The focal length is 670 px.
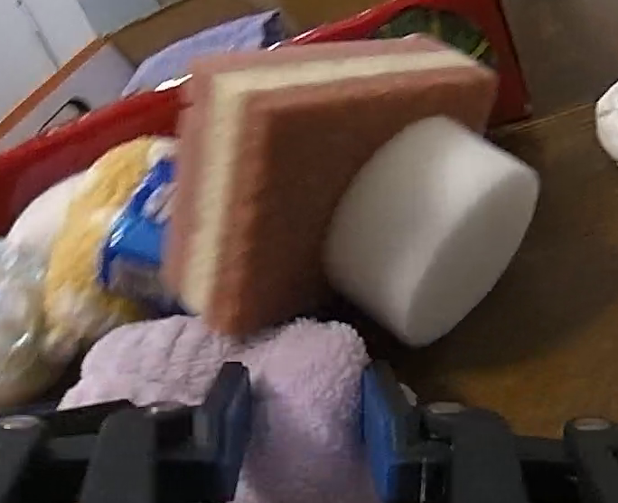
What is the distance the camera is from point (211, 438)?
0.104 m

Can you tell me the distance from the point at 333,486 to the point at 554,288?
10.4 cm

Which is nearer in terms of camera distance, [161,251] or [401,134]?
[401,134]

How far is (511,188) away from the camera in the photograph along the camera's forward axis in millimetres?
169

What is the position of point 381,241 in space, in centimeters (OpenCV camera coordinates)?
(1.9, -0.3, 17.2)

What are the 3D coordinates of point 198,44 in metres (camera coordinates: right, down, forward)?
(-0.083, -0.153, 0.480)

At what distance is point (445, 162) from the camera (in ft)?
0.549

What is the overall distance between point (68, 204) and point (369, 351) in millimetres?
162

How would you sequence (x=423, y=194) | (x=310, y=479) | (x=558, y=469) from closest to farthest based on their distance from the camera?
(x=558, y=469) → (x=310, y=479) → (x=423, y=194)

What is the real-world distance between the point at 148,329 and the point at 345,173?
6.8 centimetres

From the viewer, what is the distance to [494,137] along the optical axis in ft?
0.930

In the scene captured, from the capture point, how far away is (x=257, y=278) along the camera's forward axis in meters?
0.174

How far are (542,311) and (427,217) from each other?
0.056 meters

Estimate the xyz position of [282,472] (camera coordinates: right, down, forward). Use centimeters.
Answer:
(-0.5, 4.5, 13.3)

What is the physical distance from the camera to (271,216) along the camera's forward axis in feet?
0.541

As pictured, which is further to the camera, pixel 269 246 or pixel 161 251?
pixel 161 251

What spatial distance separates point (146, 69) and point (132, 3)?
300.4cm

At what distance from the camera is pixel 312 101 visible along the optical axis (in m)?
0.152

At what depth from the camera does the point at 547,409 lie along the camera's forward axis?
0.166 metres

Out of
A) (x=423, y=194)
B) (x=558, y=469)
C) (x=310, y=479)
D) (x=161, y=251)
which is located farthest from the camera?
(x=161, y=251)

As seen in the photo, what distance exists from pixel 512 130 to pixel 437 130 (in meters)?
0.122

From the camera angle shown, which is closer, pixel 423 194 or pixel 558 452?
pixel 558 452

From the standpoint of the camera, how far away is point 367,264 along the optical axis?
175 millimetres
